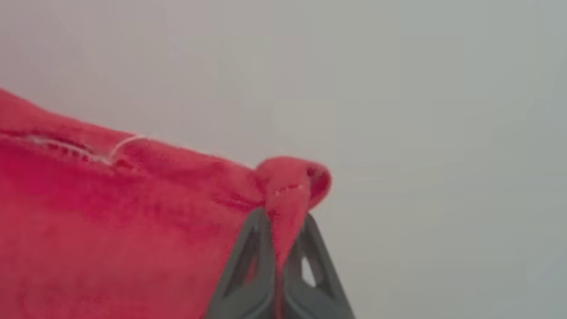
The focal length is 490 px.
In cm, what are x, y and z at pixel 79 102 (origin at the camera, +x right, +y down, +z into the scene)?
(-10.2, -2.9, 24.2)

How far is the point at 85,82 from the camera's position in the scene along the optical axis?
24.1 centimetres

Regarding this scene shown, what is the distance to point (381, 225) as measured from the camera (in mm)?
266

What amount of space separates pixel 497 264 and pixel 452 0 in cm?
17.4

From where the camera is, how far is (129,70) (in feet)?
0.787

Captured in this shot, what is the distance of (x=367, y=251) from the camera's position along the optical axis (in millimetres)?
274

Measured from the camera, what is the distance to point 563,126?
236mm

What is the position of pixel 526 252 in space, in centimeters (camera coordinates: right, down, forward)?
(13.0, 5.0, 26.7)

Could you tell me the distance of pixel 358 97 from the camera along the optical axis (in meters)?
0.234

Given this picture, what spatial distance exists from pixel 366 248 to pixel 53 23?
20.2cm

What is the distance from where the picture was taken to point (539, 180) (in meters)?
0.247

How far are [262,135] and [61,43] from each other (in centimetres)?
11.0

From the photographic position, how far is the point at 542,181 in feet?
0.811

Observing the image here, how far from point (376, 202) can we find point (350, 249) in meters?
0.032

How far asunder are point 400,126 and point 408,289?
101 mm

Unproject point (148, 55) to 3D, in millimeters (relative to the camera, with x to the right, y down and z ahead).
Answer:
(-67, -51, 239)

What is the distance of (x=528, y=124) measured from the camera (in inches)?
9.25
